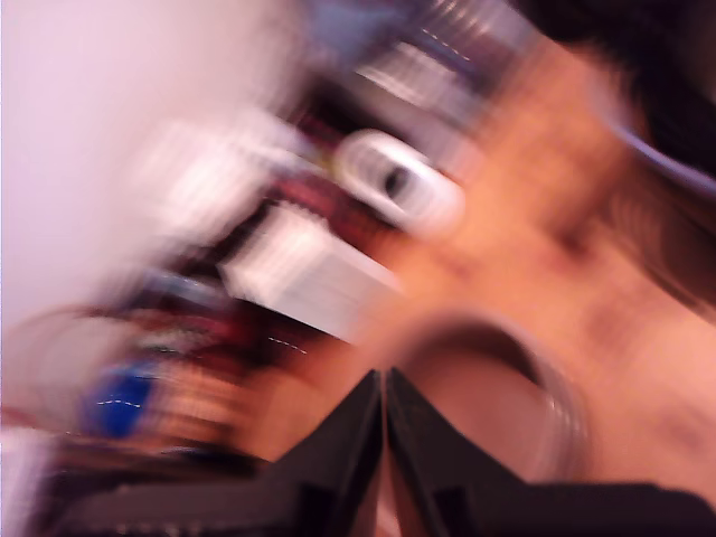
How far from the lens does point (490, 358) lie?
412mm

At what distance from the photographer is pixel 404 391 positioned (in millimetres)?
116

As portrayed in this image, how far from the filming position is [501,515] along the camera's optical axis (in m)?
0.052

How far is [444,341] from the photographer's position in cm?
44.0

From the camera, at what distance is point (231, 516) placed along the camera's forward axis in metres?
0.053

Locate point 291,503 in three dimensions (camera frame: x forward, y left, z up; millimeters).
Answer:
(55, 8, -26)

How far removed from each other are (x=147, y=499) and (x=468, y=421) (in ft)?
1.245

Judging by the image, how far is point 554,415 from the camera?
366mm

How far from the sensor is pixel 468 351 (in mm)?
426

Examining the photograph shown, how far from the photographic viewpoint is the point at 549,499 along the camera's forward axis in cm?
5.5

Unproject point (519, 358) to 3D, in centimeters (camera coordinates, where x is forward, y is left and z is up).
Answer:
(39.6, -12.3, -7.2)

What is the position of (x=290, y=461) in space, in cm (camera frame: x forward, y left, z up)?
(8.7, 1.2, -3.3)

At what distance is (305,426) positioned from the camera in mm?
569
